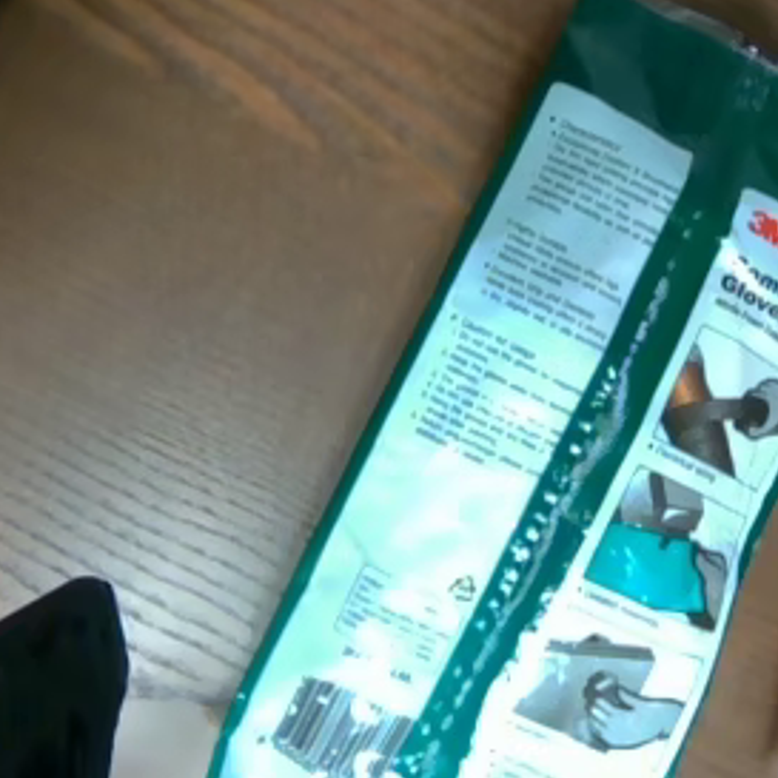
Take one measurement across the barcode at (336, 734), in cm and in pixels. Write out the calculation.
Real size ~ 3.4 cm
Edge pixels: (289, 711), (388, 761)
Apparent size = sqrt((388 - 289)**2 + (761 - 711)**2) = 111 px
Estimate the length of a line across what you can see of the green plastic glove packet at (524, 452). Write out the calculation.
Real size ~ 12.9 cm
Edge pixels: (389, 389), (747, 558)
Apparent size = sqrt((747 - 389)**2 + (558 - 389)**2) = 396 px
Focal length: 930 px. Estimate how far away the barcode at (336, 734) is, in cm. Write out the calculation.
Distance = focal length * real size / apparent size = 930 * 3.4 / 111 = 28.5 cm
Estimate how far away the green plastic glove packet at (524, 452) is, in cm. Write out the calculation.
Distance = focal length * real size / apparent size = 930 * 12.9 / 396 = 30.3 cm
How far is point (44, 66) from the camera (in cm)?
30.9
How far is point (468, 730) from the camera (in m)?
0.282
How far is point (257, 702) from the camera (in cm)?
27.9
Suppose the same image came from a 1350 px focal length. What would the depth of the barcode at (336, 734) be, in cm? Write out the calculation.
Distance = focal length * real size / apparent size = 1350 * 3.4 / 111 = 41.4 cm
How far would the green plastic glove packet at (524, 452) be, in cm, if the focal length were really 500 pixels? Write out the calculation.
Distance = focal length * real size / apparent size = 500 * 12.9 / 396 = 16.3 cm
